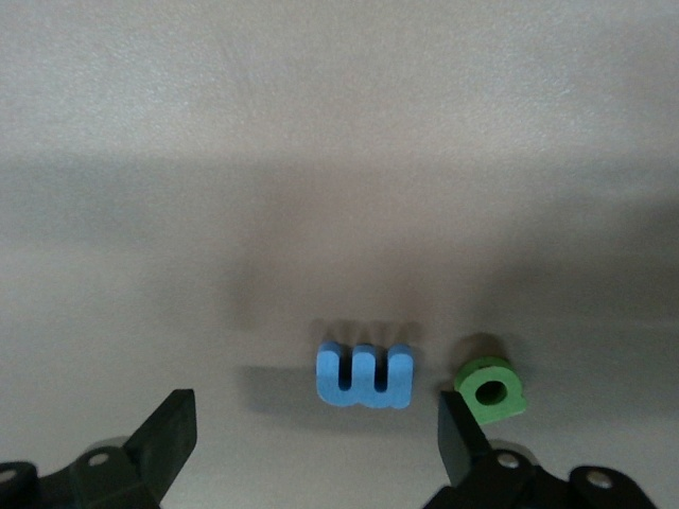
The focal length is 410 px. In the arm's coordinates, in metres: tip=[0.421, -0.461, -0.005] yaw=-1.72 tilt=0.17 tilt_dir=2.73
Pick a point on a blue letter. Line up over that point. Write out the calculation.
Blue letter: pixel (364, 373)
Spot straight below the gripper: (318, 406)
Offset right in the image ≈ 0.019 m
Offset up in the image ≈ 0.020 m
Image right, in the arm's axes = (cos(yaw), sin(yaw)) = (cos(-1.72), sin(-1.72)) = (-0.149, -0.989)
Image up, in the arm's axes = (-sin(yaw), cos(yaw)) = (0.989, -0.149)
Move = offset right × image right + offset up × image up = 0.019 × (-0.149, -0.989) + 0.020 × (0.989, -0.149) = (0.017, -0.022) m
New position = tip + move = (0.421, -0.461) + (0.017, -0.022) = (0.438, -0.483) m
Length of the move = √(0.017² + (-0.022)²) = 0.028 m
Lined up before moving (within 0.02 m)? 0.028 ≥ 0.02, so no
